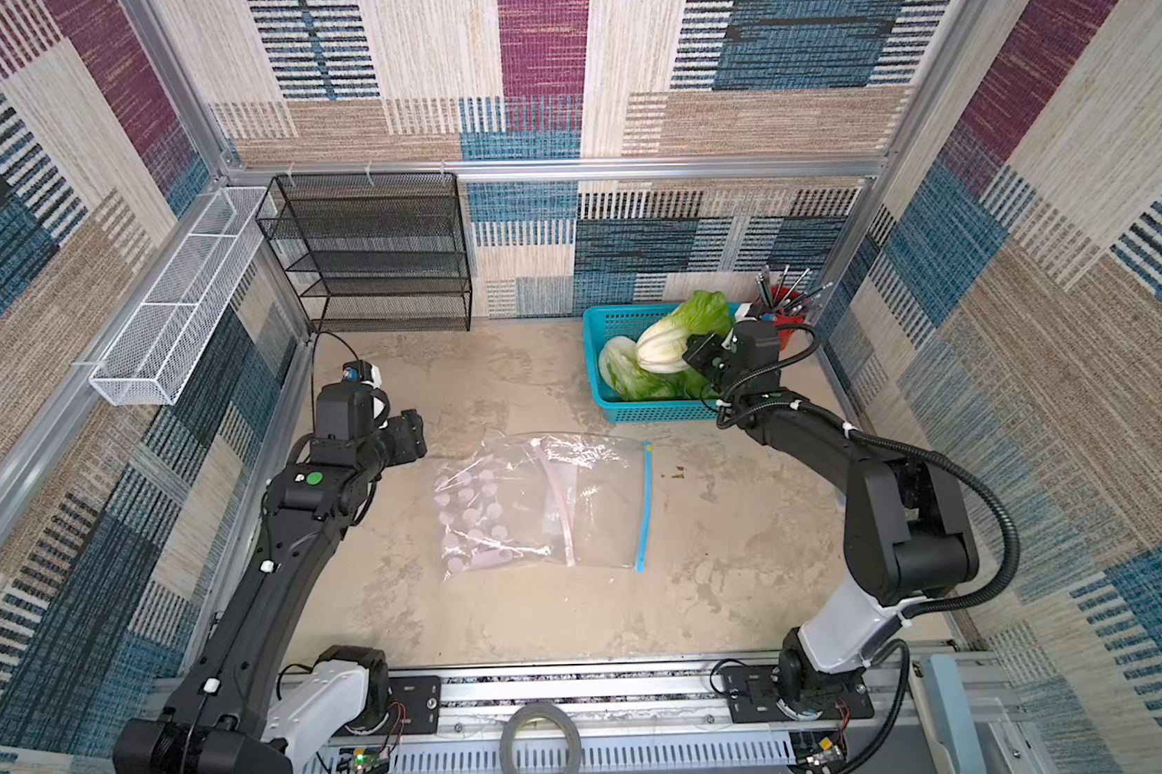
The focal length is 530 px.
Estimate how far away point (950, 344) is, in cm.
84.7
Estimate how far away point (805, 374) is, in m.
1.138
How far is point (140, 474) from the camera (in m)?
0.755
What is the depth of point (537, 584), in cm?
85.3
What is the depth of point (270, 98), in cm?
86.2
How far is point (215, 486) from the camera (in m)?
0.925
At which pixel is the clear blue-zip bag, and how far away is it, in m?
(600, 488), 0.955 m
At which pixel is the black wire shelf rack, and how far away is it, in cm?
(370, 250), 111.3 cm
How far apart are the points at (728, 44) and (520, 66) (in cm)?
32.1
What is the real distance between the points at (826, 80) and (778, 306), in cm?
40.8
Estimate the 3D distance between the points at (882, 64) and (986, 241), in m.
0.327
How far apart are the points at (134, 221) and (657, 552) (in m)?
0.944
